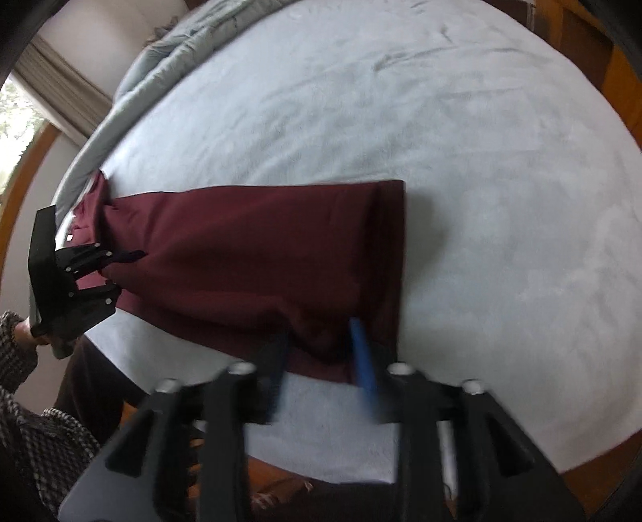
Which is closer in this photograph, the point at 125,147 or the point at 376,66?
the point at 376,66

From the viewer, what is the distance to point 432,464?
0.125ft

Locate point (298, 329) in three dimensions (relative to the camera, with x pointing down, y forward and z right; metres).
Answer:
(0.034, 0.130, -0.012)

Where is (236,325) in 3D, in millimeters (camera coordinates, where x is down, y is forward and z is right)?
(40, 156, -56)

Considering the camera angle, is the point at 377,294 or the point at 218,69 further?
the point at 218,69

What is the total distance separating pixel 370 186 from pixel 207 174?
0.715 ft

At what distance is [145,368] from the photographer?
0.215 metres

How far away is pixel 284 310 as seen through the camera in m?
0.138

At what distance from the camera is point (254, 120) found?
10.85 inches

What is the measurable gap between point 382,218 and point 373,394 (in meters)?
0.112

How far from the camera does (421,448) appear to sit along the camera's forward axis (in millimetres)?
43

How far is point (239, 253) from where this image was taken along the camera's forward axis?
0.535 ft

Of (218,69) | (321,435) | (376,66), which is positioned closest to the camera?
(321,435)

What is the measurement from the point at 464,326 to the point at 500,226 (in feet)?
0.227

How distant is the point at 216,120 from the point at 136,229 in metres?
0.224

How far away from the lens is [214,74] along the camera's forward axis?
50.9 centimetres

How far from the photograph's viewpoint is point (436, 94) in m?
0.178

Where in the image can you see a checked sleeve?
(24, 421)
